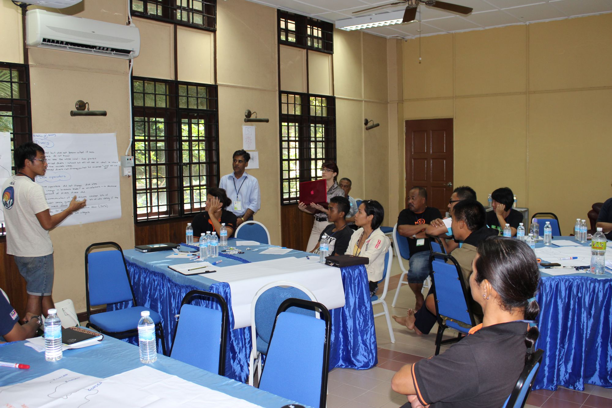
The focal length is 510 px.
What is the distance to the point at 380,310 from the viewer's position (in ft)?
18.3

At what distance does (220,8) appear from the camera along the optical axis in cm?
655

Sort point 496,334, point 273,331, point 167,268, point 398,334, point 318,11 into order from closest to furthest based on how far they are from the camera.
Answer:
point 496,334
point 273,331
point 167,268
point 398,334
point 318,11

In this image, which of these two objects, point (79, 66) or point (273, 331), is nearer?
point (273, 331)

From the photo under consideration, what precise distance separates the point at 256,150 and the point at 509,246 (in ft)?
18.4

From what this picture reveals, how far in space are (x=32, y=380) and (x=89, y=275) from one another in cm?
209

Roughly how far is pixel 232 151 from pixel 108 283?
3.10 metres

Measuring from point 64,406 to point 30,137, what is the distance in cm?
381

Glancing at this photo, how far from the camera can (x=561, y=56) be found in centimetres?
827

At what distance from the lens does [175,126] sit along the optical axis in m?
6.18

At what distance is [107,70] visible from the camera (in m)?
5.42

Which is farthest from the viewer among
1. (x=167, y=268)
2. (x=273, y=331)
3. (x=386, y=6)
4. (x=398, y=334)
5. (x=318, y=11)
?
(x=318, y=11)

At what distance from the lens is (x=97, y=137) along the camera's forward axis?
5379 millimetres

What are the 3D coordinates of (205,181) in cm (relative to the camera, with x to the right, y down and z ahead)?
(-130, -29, 657)

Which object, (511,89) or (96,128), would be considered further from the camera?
(511,89)

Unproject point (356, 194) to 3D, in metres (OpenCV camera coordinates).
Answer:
(0.91, -0.17, 9.03)

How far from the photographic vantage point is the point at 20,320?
473 cm

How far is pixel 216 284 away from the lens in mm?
3311

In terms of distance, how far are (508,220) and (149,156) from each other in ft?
13.5

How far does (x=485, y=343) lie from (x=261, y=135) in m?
5.83

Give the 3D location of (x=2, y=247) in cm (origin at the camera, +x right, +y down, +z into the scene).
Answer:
(-283, 40, 473)

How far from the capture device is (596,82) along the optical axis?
803 centimetres

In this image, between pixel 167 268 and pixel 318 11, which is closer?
pixel 167 268
